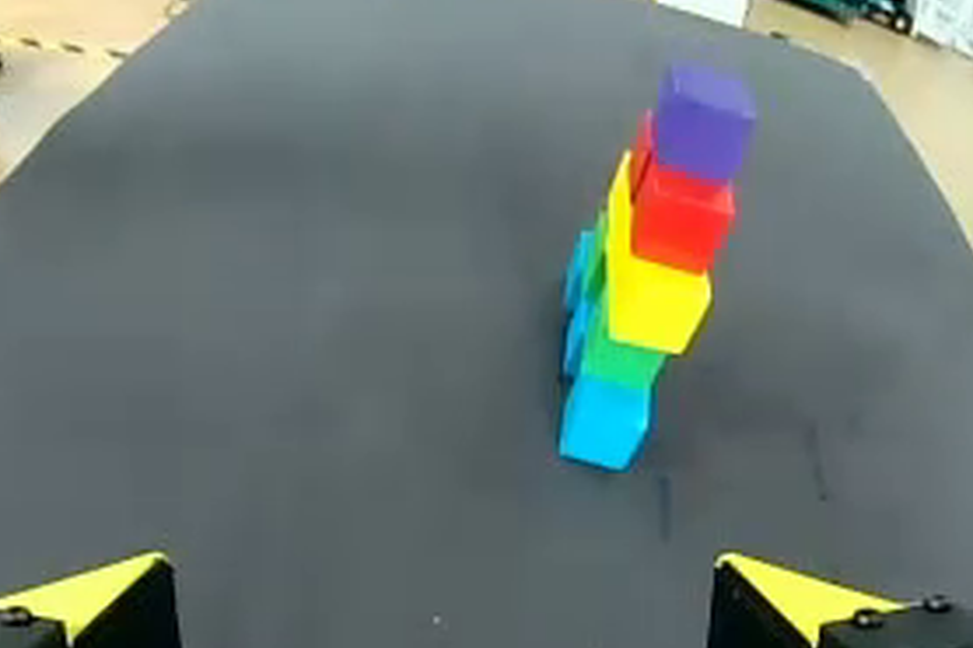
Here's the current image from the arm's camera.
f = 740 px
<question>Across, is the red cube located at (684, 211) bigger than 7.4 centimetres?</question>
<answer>no</answer>
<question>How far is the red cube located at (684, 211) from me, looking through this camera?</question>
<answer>25 centimetres</answer>
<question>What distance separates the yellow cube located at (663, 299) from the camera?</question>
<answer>26 centimetres</answer>
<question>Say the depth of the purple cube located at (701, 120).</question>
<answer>24 centimetres</answer>
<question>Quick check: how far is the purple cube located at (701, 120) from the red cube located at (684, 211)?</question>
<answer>3 centimetres</answer>
